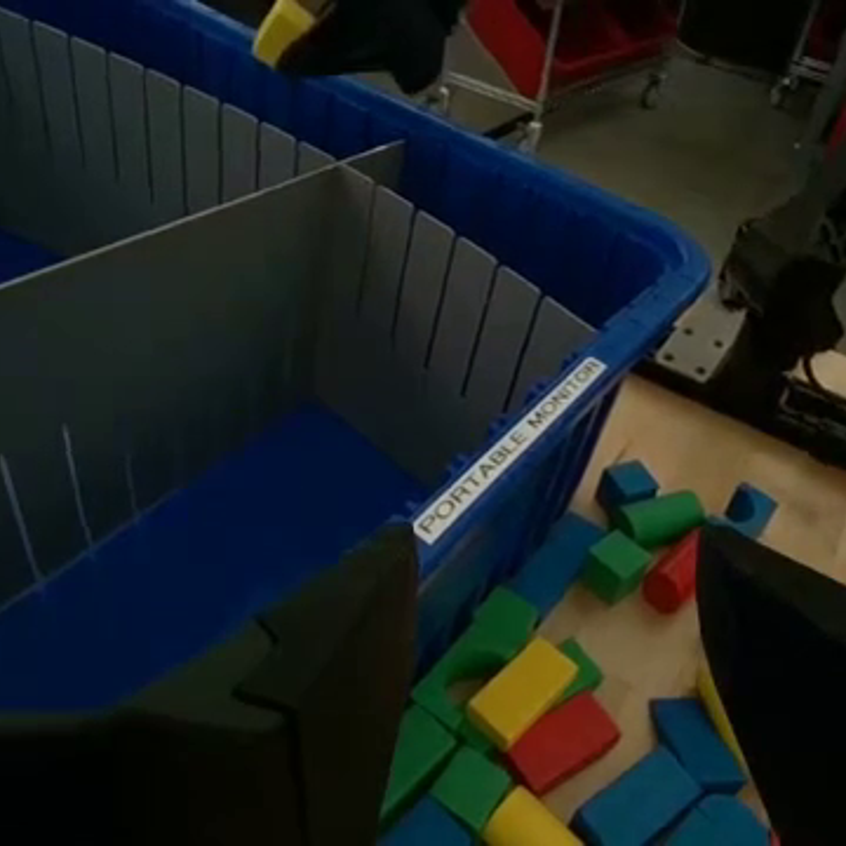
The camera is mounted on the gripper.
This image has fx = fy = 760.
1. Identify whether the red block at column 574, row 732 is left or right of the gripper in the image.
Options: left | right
right
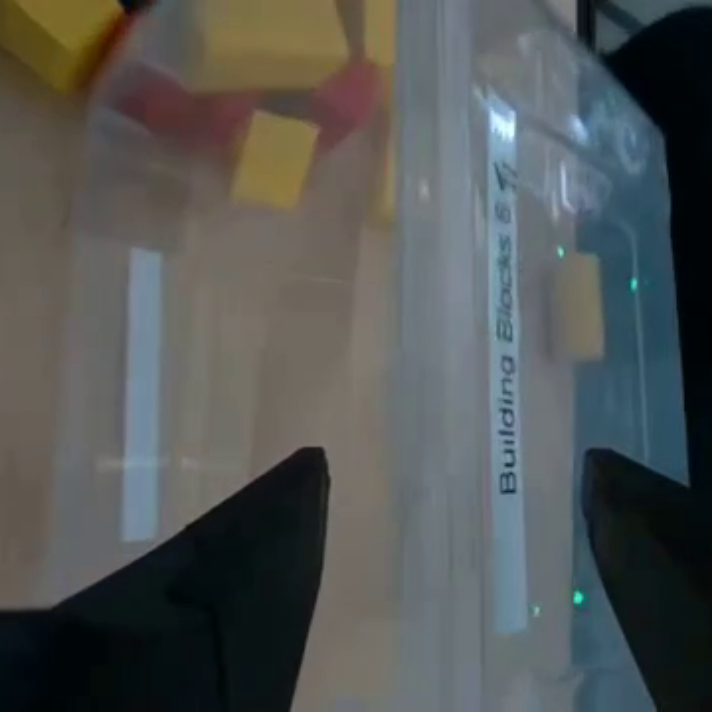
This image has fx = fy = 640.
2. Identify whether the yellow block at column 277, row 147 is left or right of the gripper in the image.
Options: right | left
left
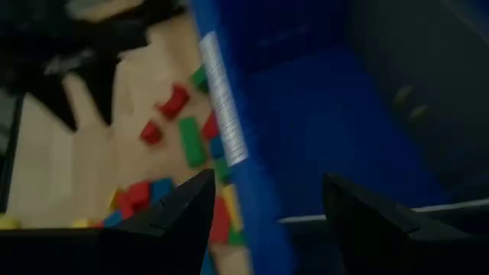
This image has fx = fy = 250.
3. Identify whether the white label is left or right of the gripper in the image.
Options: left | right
left
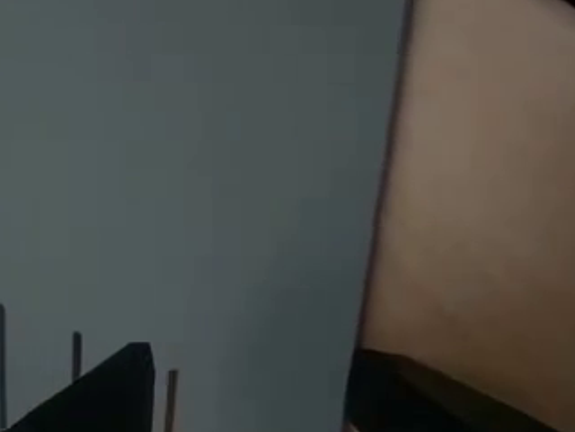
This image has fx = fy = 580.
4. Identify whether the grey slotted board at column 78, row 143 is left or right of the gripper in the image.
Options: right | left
left
